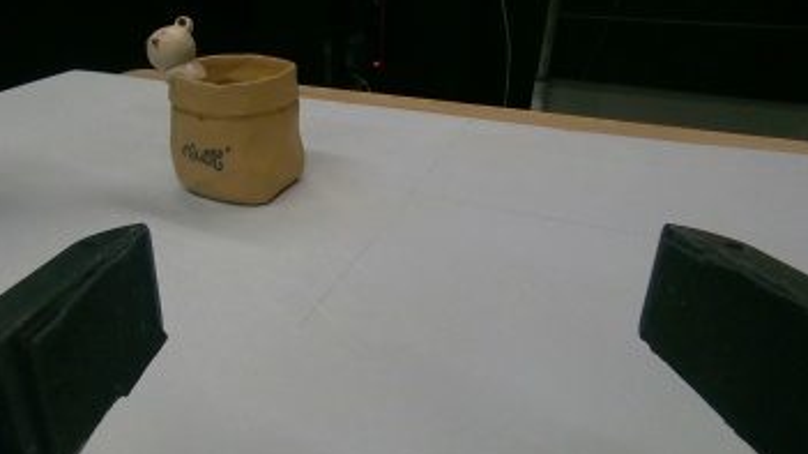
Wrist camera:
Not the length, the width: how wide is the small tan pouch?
7.7 cm
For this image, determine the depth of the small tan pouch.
28.7 cm
